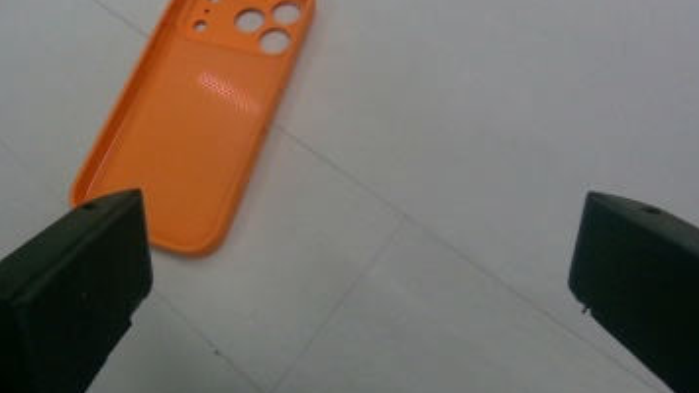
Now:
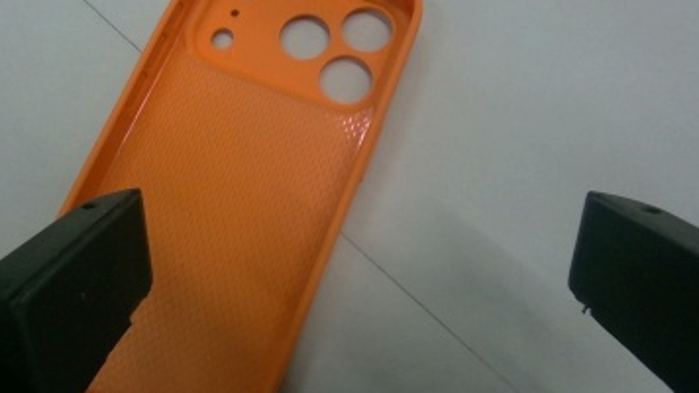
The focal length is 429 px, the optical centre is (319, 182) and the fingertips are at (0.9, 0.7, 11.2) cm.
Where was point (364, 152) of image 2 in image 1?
[286, 74]
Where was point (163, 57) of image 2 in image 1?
[165, 37]
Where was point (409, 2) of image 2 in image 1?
out of view
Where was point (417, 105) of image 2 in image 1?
[318, 50]
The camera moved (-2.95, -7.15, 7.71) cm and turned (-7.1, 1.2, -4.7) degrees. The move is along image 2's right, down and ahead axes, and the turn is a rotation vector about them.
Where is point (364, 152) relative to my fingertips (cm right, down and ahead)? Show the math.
Same point in image 1: (286, 74)
Lens distortion: small
Corrected for the turn = (286, 74) rotated by (7.1, -1.2, 4.7) degrees = (287, 12)
Shift in y = 12 - 152 = -140 px
Pixels from centre = 12 - 182 = -170 px
Depth = (focal length * move down - pixels from centre * move ahead) / shift = (429 * (-7.15) - (-170) * 7.71) / (-140) = (-3067.35 - (-1310.7)) / (-140) = -1756.65 / (-140) = 12.5 cm
Right of the camera = (x - centre x) * depth / focal length = (364 - 319) * 12.5 / 429 = 1.3 cm
Down from the camera = (y - centre y) * depth / focal length = (152 - 182) * 12.5 / 429 = -0.9 cm
Offset = (right, down, depth) - fingertips = (1.3, -0.9, 12.5) - (0.9, 0.7, 11.2) = (0.4, -1.6, 1.3) cm
Between the fingers? no
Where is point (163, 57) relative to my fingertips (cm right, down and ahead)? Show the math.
Same point in image 1: (165, 37)
Lens distortion: small
Corrected for the turn = (165, 37) rotated by (7.1, -1.2, 4.7) degrees = (162, -40)
Shift in y = -40 - 57 = -97 px
Pixels from centre = -40 - 182 = -222 px
Depth = (focal length * move down - pixels from centre * move ahead) / shift = (429 * (-7.15) - (-222) * 7.71) / (-97) = (-3067.35 - (-1711.62)) / (-97) = -1355.73 / (-97) = 14.0 cm
Right of the camera = (x - centre x) * depth / focal length = (163 - 319) * 14.0 / 429 = -5.1 cm
Down from the camera = (y - centre y) * depth / focal length = (57 - 182) * 14.0 / 429 = -4.1 cm
Offset = (right, down, depth) - fingertips = (-5.1, -4.1, 14.0) - (0.9, 0.7, 11.2) = (-6.0, -4.8, 2.8) cm
Between the fingers? no
